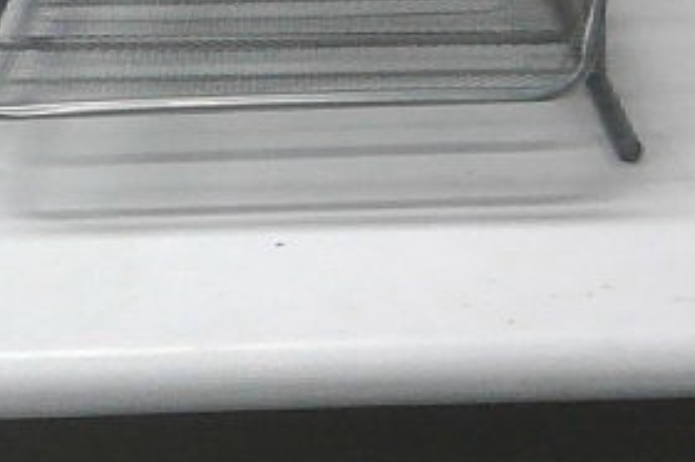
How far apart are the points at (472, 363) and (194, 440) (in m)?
0.248
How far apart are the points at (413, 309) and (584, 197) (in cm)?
10.0
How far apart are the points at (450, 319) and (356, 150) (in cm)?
12.3
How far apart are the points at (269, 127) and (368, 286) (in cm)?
12.8
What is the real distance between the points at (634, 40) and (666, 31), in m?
0.023
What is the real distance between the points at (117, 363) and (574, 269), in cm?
16.0
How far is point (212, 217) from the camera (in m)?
0.467
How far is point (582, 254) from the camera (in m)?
0.435
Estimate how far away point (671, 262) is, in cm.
43.3
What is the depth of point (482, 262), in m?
0.433
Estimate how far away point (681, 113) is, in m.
0.536
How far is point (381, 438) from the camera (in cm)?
59.1
